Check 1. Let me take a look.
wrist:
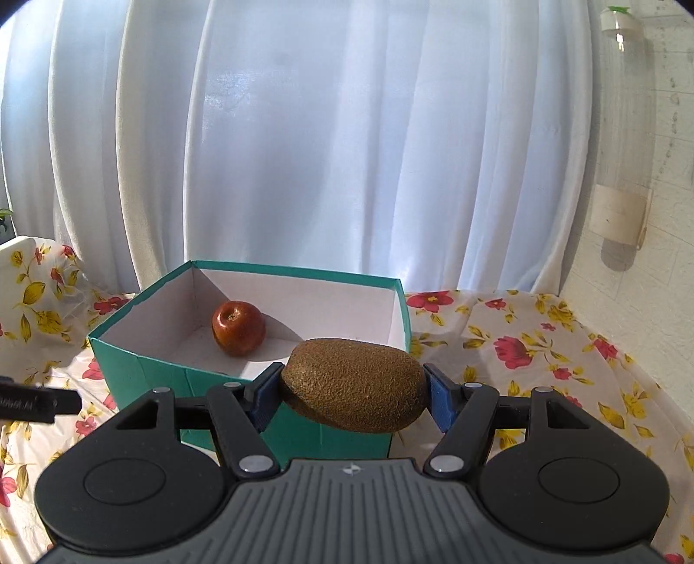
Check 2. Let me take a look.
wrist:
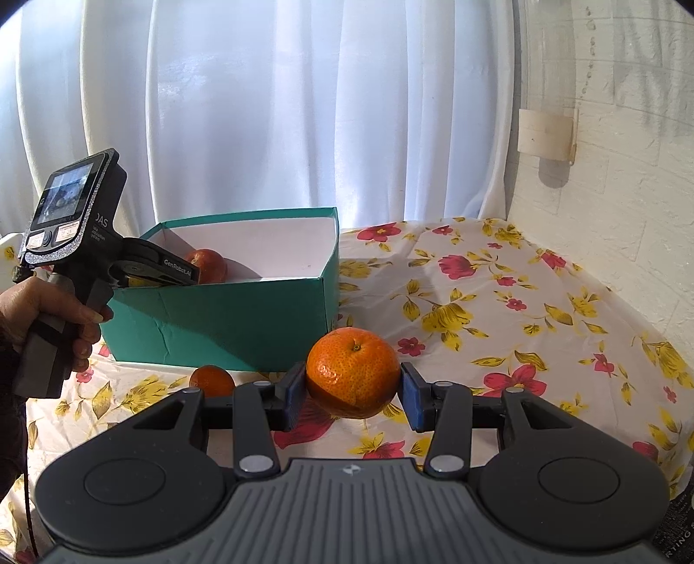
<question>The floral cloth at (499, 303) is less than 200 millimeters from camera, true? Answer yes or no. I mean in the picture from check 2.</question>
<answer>No.</answer>
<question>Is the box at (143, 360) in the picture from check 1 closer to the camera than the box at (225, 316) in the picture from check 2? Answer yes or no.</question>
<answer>Yes.</answer>
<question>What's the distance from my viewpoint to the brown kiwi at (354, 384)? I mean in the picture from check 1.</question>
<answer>Roughly 112 millimeters.</answer>
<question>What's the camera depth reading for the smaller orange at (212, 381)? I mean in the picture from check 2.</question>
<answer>Roughly 262 millimeters.</answer>
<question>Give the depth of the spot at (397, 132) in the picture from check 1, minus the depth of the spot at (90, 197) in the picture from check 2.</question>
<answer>298 millimeters.</answer>
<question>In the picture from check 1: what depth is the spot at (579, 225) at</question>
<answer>Roughly 522 millimeters.</answer>
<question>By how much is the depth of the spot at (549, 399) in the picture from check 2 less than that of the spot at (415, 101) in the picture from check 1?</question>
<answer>164 millimeters.</answer>
